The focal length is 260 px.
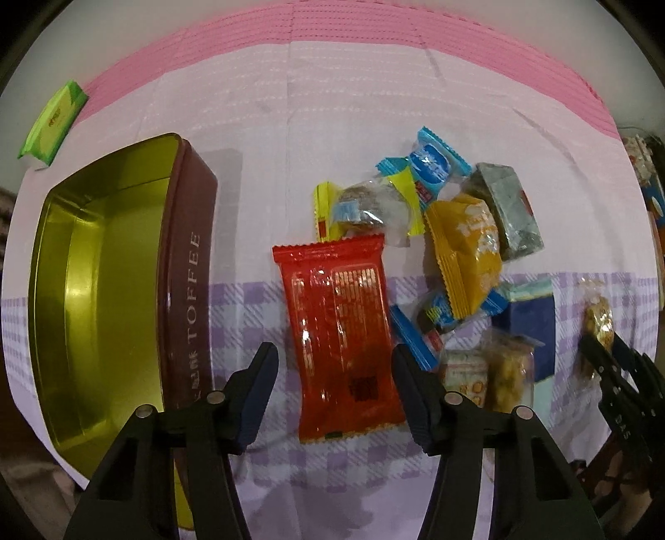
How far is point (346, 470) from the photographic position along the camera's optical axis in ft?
0.448

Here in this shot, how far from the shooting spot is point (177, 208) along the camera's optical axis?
109 mm

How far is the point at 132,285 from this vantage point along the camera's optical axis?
0.485 feet

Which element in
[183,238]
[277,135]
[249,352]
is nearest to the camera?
[183,238]

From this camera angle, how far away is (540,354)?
0.128 meters

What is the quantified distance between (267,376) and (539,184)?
0.268 meters

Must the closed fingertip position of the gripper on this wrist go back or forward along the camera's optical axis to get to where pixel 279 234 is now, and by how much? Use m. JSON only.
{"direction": "forward", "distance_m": 0.026}

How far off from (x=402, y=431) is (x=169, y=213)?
0.187m

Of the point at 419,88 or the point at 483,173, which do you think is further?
the point at 419,88

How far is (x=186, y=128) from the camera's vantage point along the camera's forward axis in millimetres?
167

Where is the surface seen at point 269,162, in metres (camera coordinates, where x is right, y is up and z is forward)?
(-0.045, 0.083, 0.163)

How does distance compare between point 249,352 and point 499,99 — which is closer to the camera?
point 249,352

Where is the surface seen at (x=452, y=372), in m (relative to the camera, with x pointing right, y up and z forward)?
(0.066, -0.051, 0.123)

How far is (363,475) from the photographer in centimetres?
13.6

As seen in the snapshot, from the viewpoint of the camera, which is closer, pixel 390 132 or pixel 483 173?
pixel 483 173

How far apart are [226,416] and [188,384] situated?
65mm

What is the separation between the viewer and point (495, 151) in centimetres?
17.2

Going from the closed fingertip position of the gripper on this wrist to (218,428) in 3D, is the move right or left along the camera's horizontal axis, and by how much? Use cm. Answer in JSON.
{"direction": "left", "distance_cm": 3.4}

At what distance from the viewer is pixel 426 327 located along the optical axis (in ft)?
0.431

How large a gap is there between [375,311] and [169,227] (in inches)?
4.55

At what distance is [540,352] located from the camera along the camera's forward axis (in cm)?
12.9

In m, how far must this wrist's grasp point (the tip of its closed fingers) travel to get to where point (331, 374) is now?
0.016

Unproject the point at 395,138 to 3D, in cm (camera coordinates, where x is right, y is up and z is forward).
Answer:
(4.7, 10.7, 16.9)

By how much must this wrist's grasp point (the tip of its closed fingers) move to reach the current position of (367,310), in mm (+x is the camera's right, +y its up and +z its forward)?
(19, 18, 4)

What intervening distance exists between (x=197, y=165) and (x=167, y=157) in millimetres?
30

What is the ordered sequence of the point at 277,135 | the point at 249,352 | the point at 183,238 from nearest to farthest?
1. the point at 183,238
2. the point at 249,352
3. the point at 277,135
